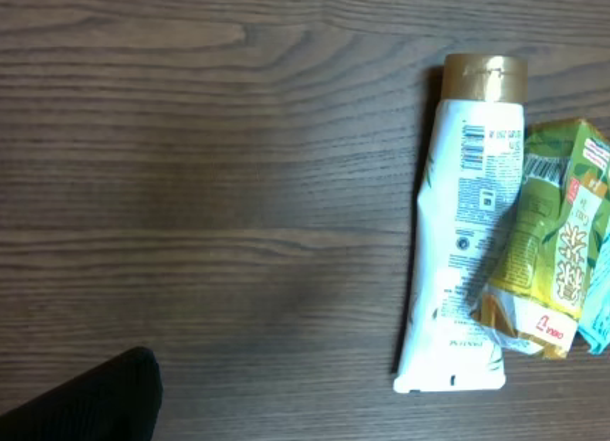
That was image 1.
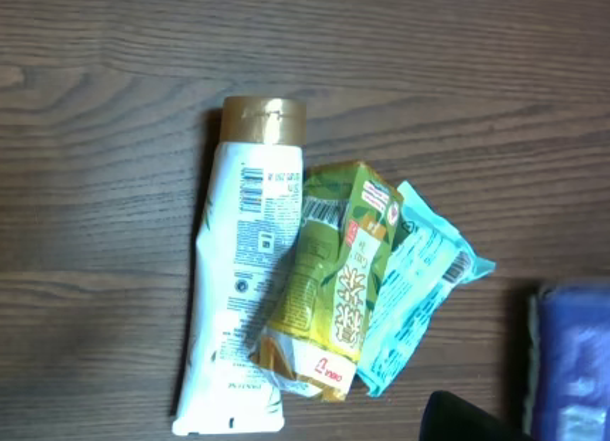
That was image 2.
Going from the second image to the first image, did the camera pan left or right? left
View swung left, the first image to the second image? no
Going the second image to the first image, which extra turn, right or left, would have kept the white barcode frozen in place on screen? right
